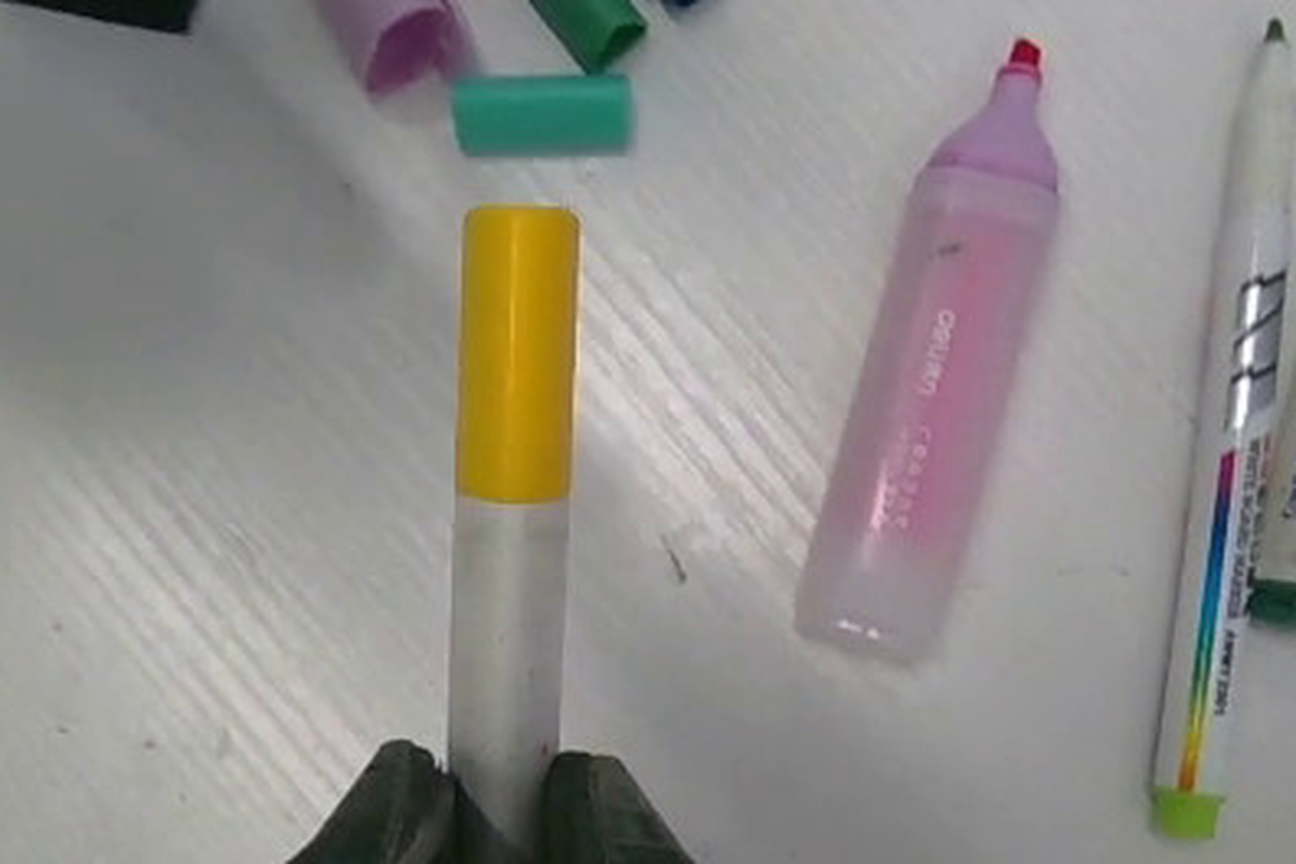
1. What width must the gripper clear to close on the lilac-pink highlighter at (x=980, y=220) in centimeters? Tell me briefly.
Just about 2.2 cm.
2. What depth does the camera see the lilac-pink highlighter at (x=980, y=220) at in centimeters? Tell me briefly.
Somewhere near 20.3 cm.
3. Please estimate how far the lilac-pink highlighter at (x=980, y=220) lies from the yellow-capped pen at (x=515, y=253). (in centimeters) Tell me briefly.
About 10.7 cm, straight-line.
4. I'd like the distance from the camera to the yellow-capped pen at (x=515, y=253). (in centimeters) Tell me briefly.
12.9 cm.
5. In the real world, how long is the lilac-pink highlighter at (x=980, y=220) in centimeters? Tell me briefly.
10.2 cm.
